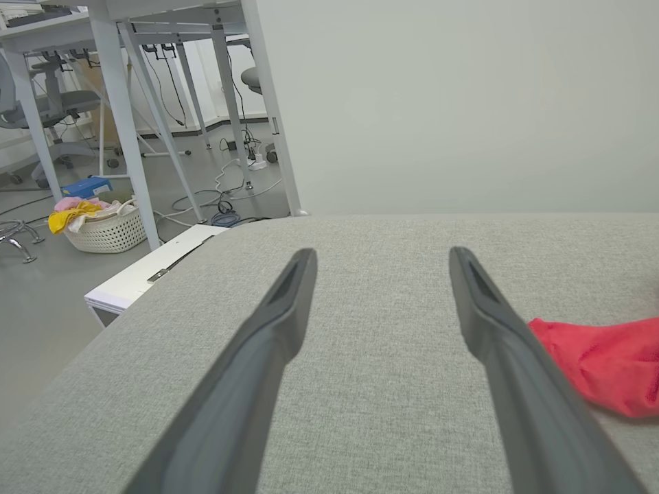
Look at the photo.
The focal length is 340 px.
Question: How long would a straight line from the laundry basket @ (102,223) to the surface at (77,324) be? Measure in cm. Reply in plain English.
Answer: distance from the laundry basket @ (102,223) to the surface at (77,324) is roughly 37.0 cm

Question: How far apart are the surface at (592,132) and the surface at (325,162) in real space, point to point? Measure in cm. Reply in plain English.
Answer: The segment joining the surface at (592,132) and the surface at (325,162) has a length of 49.7 cm.

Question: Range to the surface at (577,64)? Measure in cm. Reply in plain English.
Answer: From where the picture was taken, the surface at (577,64) is about 46.9 cm away.

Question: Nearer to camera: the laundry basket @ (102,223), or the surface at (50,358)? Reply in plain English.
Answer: Of the laundry basket @ (102,223) and the surface at (50,358), the shallower in depth is the surface at (50,358).

